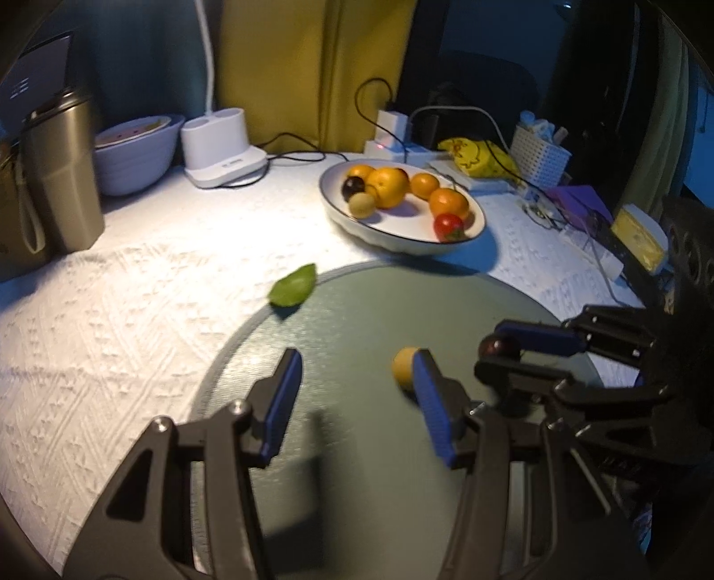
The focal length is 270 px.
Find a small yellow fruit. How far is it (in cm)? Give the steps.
Location: (402, 361)
Endpoints: (401, 388), (406, 347)
Span in the image = sqrt((406 - 401)**2 + (388 - 347)**2) = 41 px
Real span ~ 2.3 cm
Depth = focal length * real span / span in the image = 270 * 2.3 / 41 = 15.1 cm
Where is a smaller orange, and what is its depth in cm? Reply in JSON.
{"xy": [445, 200], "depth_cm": 25.8}
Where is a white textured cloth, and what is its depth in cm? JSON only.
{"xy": [182, 280], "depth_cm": 17.8}
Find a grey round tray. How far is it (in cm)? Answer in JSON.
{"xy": [355, 498], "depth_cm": 10.3}
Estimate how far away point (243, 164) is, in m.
0.295
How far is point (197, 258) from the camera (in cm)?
19.7
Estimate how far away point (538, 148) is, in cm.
36.9
